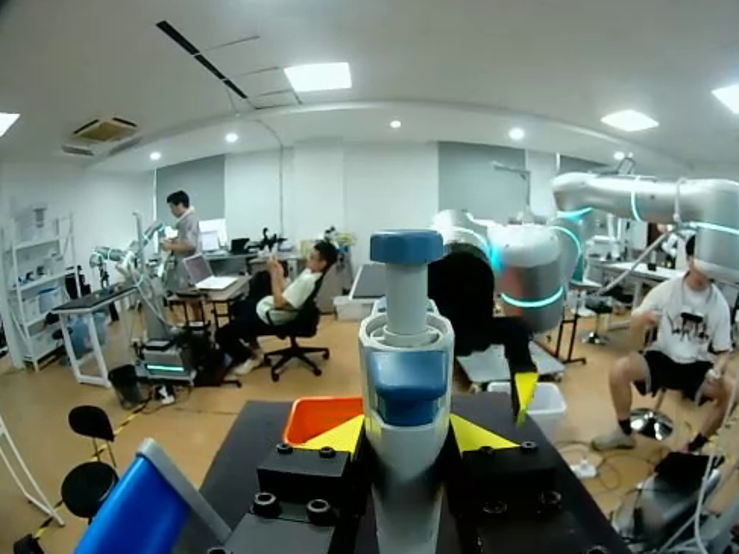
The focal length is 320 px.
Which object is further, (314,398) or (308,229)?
(308,229)

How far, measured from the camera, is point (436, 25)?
177.0 centimetres

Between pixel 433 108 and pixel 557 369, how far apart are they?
313.4 cm

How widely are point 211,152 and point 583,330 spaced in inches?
241.12

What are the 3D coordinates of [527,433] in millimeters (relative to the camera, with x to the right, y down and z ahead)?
(333, 334, 571)

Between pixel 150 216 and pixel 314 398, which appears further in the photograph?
pixel 150 216

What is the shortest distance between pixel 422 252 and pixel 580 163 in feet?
22.99

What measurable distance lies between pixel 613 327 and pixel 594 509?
373.4 centimetres

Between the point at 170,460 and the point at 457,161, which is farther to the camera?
the point at 457,161

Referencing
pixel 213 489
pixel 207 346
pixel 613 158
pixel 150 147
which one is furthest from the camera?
pixel 613 158

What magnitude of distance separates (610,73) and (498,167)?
5.174 feet

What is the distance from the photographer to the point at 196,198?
5.17 m

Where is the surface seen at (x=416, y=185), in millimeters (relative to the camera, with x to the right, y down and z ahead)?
(766, -1536, 5226)

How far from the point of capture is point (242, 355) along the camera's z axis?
2.52 metres

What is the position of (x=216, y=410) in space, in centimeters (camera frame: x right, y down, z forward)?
(-110.0, 90.7, 194.2)

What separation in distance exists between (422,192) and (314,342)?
3.27 m

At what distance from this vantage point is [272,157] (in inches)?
201.32

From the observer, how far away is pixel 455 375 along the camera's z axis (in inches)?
95.26

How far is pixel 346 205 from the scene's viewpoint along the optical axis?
5231 millimetres

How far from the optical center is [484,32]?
1.78 m

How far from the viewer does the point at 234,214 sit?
5.25 m

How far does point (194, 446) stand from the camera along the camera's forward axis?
1537 mm

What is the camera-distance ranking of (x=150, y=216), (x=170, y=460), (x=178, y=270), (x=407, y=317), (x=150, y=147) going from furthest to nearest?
1. (x=150, y=216)
2. (x=150, y=147)
3. (x=178, y=270)
4. (x=170, y=460)
5. (x=407, y=317)
